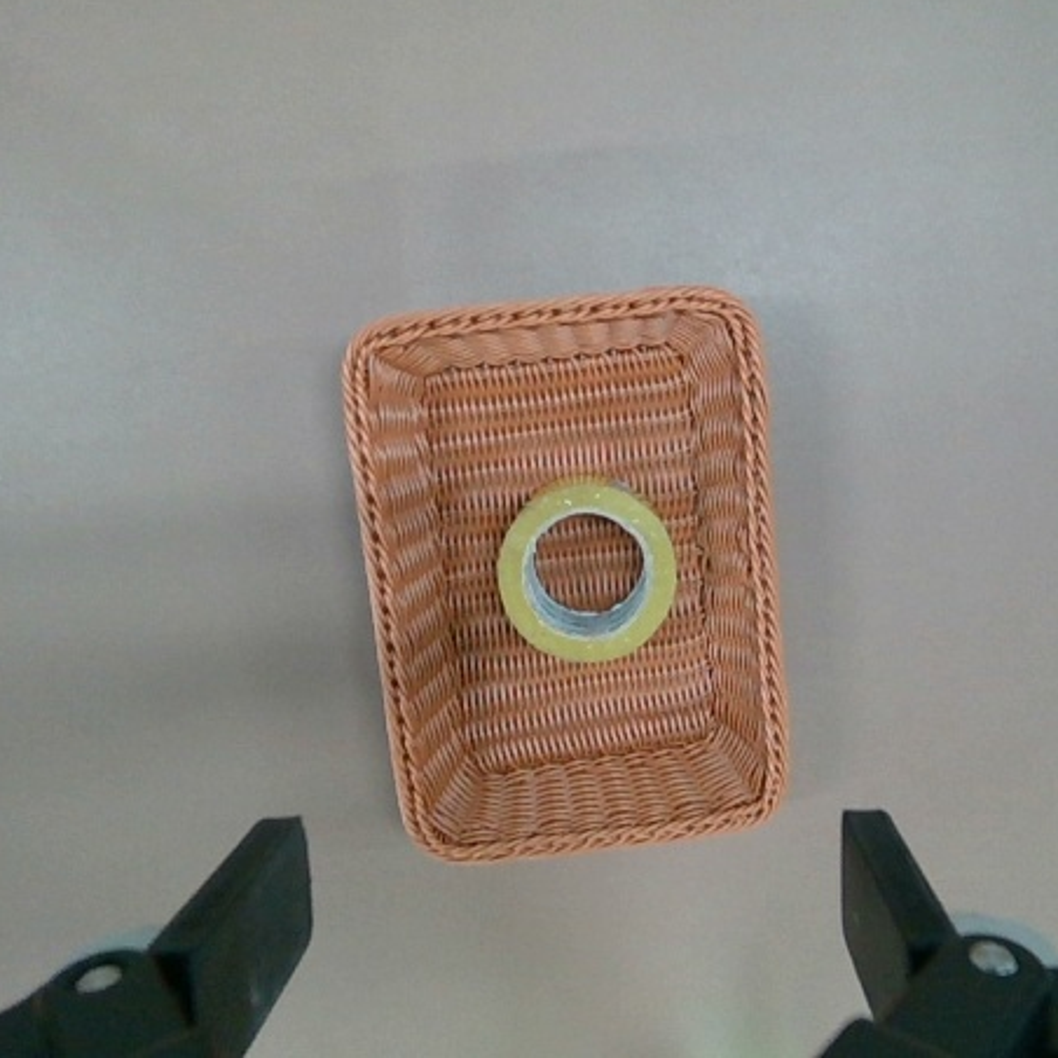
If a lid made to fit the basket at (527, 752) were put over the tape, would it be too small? no
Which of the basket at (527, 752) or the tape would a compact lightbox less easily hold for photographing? the basket
